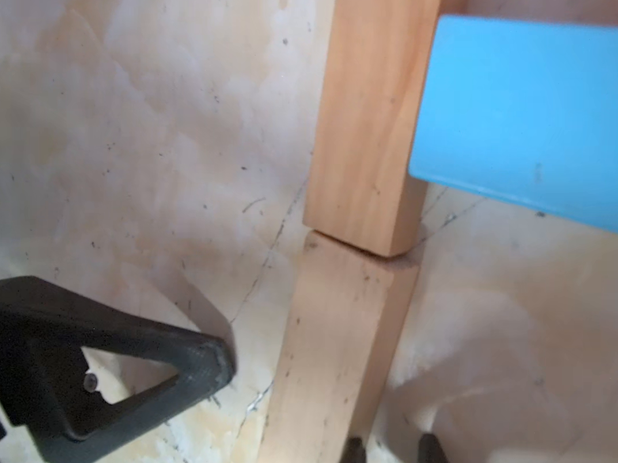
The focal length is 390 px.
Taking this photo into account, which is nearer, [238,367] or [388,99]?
[388,99]

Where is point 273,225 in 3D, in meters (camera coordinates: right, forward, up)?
(-0.009, 0.119, 0.002)

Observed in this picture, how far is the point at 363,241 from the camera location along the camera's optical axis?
0.084 m

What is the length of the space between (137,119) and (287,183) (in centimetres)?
7.5

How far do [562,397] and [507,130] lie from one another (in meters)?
0.052

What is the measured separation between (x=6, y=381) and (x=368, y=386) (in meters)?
0.128

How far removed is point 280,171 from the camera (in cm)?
11.5

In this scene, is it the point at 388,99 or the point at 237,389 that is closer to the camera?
the point at 388,99

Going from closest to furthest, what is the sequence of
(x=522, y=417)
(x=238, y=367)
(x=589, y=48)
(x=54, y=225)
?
(x=589, y=48) → (x=522, y=417) → (x=238, y=367) → (x=54, y=225)

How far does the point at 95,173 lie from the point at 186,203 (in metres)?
0.059

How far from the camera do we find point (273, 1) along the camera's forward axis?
11.2 centimetres

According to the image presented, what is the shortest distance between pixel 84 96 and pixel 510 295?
7.06 inches

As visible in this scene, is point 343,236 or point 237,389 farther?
point 237,389

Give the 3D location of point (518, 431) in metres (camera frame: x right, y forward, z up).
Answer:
(0.046, 0.077, -0.041)

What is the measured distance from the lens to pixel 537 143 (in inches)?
2.37

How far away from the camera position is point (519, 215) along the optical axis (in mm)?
74

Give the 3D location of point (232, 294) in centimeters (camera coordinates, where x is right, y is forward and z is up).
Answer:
(-2.4, 13.3, -1.9)

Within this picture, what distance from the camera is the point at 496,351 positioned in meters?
0.079

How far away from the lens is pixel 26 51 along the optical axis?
209 mm

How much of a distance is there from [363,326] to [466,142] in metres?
0.043

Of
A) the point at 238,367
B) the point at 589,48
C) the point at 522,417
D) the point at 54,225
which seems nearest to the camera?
the point at 589,48

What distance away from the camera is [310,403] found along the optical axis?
0.315 ft

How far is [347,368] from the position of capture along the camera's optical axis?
0.089m
